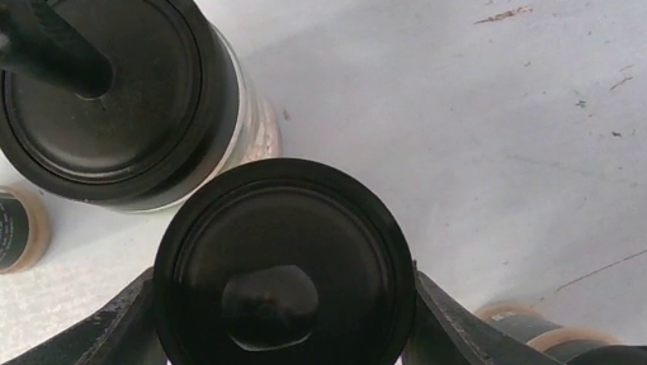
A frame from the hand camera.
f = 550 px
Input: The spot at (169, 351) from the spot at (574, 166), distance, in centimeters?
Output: 18.3 cm
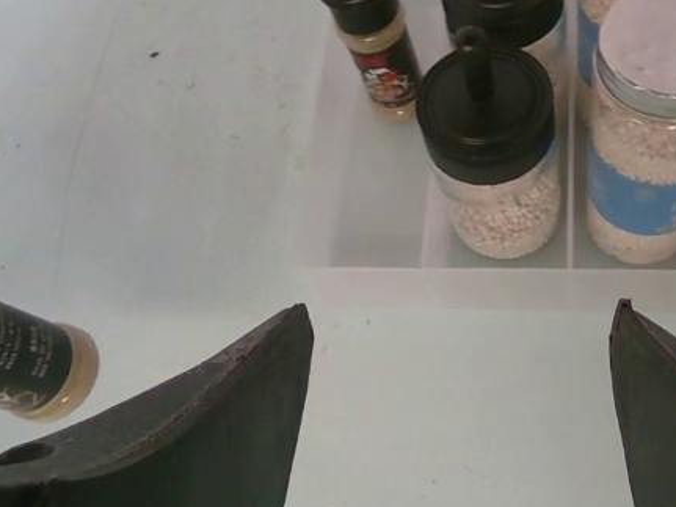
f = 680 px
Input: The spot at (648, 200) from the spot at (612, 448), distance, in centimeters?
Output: 12.7 cm
